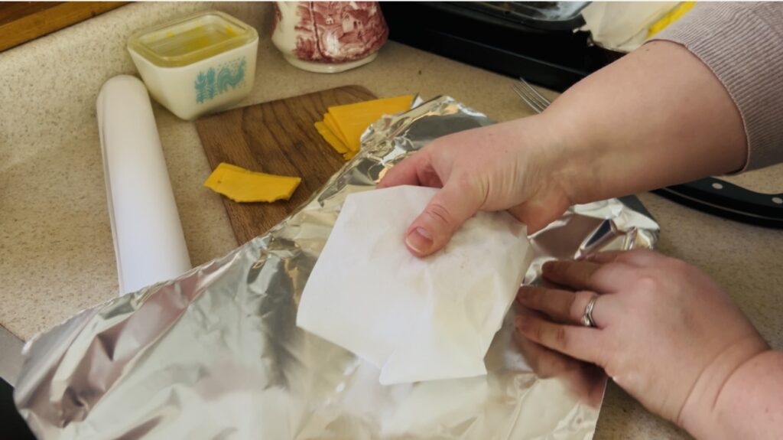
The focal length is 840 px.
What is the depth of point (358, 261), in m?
0.503
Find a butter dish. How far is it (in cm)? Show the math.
Pixel: (196, 63)
Endpoints: (135, 64), (255, 60)
Apparent size = √((255 - 135)² + (64 - 60)²) = 120 px
True size ≈ 10.2 cm
Depth = focal length × true size / apparent size = 840 × 10.2 / 120 = 71.4 cm
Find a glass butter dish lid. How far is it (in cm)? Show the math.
Pixel: (192, 39)
Endpoints: (129, 48), (255, 30)
Apparent size = √((255 - 129)² + (48 - 30)²) = 127 px
True size ≈ 11.0 cm
Depth = focal length × true size / apparent size = 840 × 11.0 / 127 = 72.8 cm
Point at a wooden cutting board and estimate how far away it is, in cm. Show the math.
Pixel: (275, 149)
Endpoints: (224, 200), (357, 86)
Apparent size = √((357 - 224)² + (200 - 86)²) = 175 px
True size ≈ 14.4 cm
Depth = focal length × true size / apparent size = 840 × 14.4 / 175 = 69.1 cm
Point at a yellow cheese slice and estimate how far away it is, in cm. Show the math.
Pixel: (251, 184)
Endpoints: (206, 179), (295, 190)
Apparent size = √((295 - 206)² + (190 - 179)²) = 90 px
True size ≈ 6.8 cm
Depth = focal length × true size / apparent size = 840 × 6.8 / 90 = 63.5 cm
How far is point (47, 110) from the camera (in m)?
0.686
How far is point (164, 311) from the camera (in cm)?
50.4
